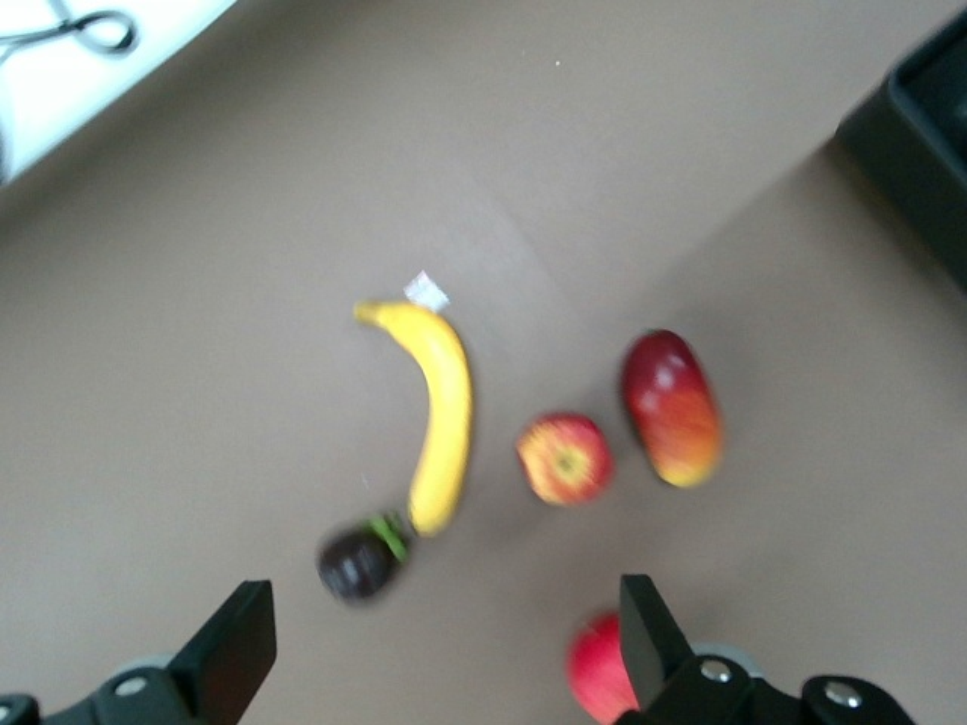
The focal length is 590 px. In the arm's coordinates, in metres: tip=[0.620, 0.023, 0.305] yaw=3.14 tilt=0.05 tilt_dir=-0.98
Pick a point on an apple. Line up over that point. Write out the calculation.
Apple: at (562, 449)
Going straight down, the gripper lands at: (486, 424)
Offset right in the picture ≈ 0.057 m
Offset up in the picture ≈ -0.011 m
Picture right, in the arm's axes = (cos(yaw), sin(yaw)) = (cos(3.14), sin(3.14)) = (-1.000, 0.002)
Picture up, in the arm's axes = (-sin(yaw), cos(yaw)) = (-0.002, -1.000)
Move = offset right * picture right + offset up * picture up = 0.057 * (-1.000, 0.002) + (-0.011) * (-0.002, -1.000) = (-0.057, 0.011) m
Goal = tip + move = (0.620, 0.023) + (-0.057, 0.011) = (0.563, 0.034) m
Distance to move = sqrt((-0.057)^2 + 0.011^2) = 0.058 m
Lined up before the move (within 0.02 m)? 0.058 >= 0.02, so no
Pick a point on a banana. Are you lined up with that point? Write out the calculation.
Banana: at (417, 328)
Going straight down, the gripper lands at: (486, 424)
Offset right in the picture ≈ -0.051 m
Offset up in the picture ≈ 0.080 m
Picture right, in the arm's axes = (cos(yaw), sin(yaw)) = (cos(3.14), sin(3.14)) = (-1.000, 0.002)
Picture up, in the arm's axes = (-sin(yaw), cos(yaw)) = (-0.002, -1.000)
Move = offset right * picture right + offset up * picture up = -0.051 * (-1.000, 0.002) + 0.080 * (-0.002, -1.000) = (0.051, -0.080) m
Goal = tip + move = (0.620, 0.023) + (0.051, -0.080) = (0.671, -0.057) m
Distance to move = sqrt(0.051^2 + (-0.080)^2) = 0.095 m
Lined up (within 0.02 m)? 0.095 >= 0.02, so no
